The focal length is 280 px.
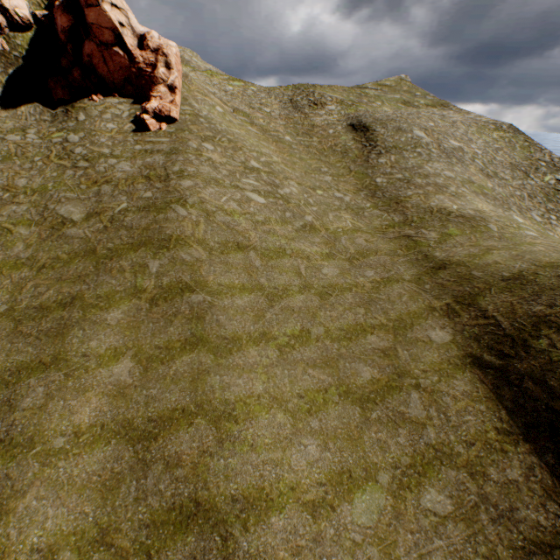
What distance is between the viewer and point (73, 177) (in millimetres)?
19297

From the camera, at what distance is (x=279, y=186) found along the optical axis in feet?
76.1

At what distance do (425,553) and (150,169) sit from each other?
80.6 feet

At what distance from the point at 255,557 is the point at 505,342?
517 inches

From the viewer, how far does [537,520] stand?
924cm

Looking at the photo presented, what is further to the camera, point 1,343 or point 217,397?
point 1,343

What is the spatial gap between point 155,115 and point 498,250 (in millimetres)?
27209

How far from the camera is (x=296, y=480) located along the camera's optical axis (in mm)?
10016

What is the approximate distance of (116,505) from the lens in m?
9.32

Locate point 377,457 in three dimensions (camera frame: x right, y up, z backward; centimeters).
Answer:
(379, -688, -1087)

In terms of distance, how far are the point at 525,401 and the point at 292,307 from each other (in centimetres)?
1055

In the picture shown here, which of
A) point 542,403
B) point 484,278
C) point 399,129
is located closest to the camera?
point 542,403

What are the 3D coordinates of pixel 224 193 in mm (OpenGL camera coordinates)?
(-3963, 6147, -19969)

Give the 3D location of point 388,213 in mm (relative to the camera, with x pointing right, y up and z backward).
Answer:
(9051, 5607, -23453)

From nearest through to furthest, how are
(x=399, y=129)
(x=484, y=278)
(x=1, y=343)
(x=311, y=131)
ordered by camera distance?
1. (x=1, y=343)
2. (x=484, y=278)
3. (x=399, y=129)
4. (x=311, y=131)

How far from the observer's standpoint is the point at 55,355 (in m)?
12.1

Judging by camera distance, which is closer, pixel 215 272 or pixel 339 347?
pixel 339 347

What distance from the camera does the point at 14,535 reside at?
8.57 metres

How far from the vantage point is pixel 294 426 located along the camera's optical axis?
440 inches

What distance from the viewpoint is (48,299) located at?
14.0m

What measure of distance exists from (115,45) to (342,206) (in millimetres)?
23306

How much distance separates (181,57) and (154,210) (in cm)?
7279

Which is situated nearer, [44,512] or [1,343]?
[44,512]
